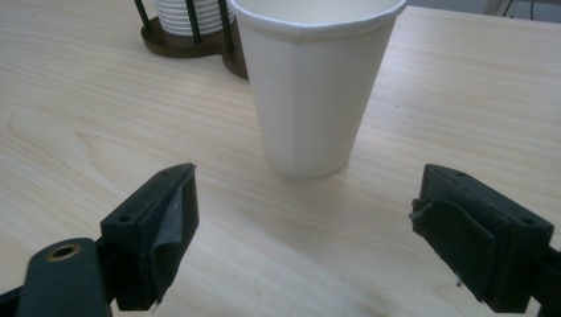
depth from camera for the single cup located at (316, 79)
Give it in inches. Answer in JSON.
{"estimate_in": 4.4}
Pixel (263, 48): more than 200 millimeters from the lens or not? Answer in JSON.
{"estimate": false}
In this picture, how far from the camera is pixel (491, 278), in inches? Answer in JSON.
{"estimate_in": 2.6}
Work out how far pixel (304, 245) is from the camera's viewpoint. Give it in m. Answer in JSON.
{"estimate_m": 0.139}
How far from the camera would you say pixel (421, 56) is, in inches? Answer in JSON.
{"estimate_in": 10.4}
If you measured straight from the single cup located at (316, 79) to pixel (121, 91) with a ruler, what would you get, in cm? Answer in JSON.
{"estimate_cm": 18.9}
